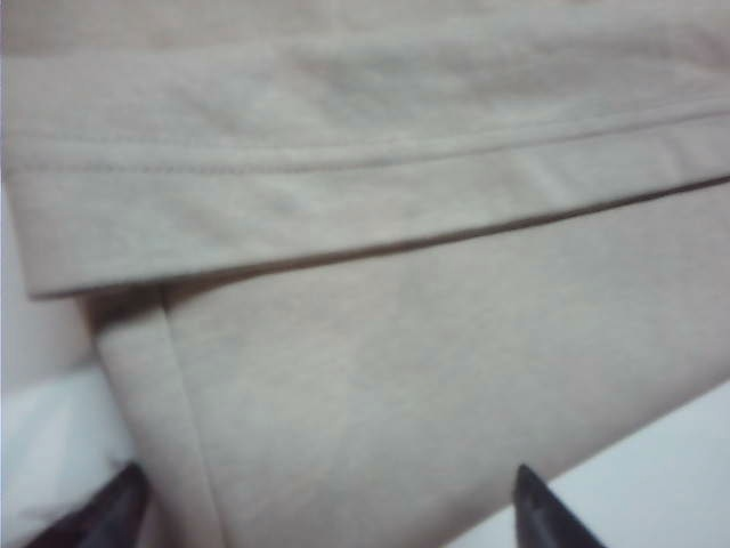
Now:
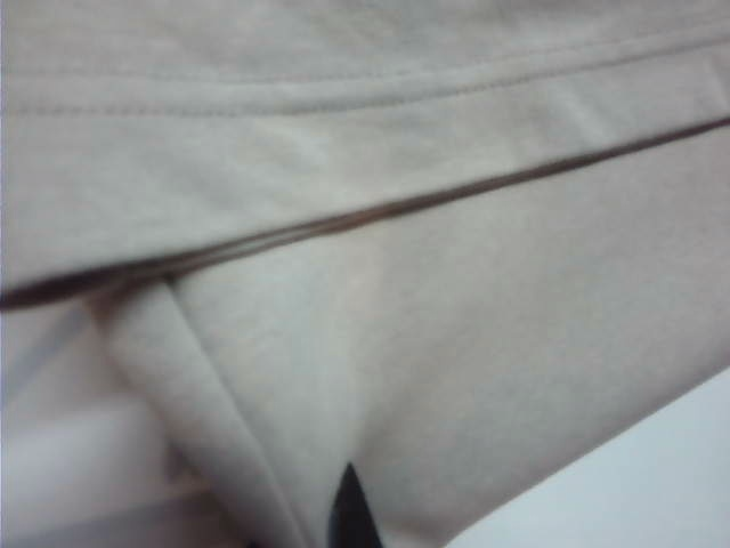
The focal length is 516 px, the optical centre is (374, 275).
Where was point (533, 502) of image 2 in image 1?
[495, 524]
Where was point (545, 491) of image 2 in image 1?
[506, 514]
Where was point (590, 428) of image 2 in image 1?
[547, 459]
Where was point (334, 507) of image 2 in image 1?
on the gripper
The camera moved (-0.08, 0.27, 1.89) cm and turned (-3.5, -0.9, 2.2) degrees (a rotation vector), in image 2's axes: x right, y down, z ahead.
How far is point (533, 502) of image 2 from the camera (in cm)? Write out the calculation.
Match in image 1: (495, 524)
Lens distortion: small
Without the rotation = (495, 524) rotated by (3.5, 0.9, -2.2) degrees = (509, 482)
Parallax in x = 509 - 533 = -24 px
Pixels from centre = 509 - 374 = 135 px
Depth = (focal length · move right - pixels from centre · move ahead) / parallax = (516 · (-0.08) - 135 · 1.89) / (-24) = (-41.28 - 255.15) / (-24) = -296.43 / (-24) = 12.4 cm
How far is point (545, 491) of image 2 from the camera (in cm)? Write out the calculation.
Match in image 1: (506, 514)
Lens distortion: small
Without the rotation = (506, 514) rotated by (3.5, 0.9, -2.2) degrees = (519, 472)
Parallax in x = 519 - 545 = -26 px
Pixels from centre = 519 - 374 = 145 px
Depth = (focal length · move right - pixels from centre · move ahead) / parallax = (516 · (-0.08) - 145 · 1.89) / (-26) = (-41.28 - 274.05) / (-26) = -315.33 / (-26) = 12.1 cm
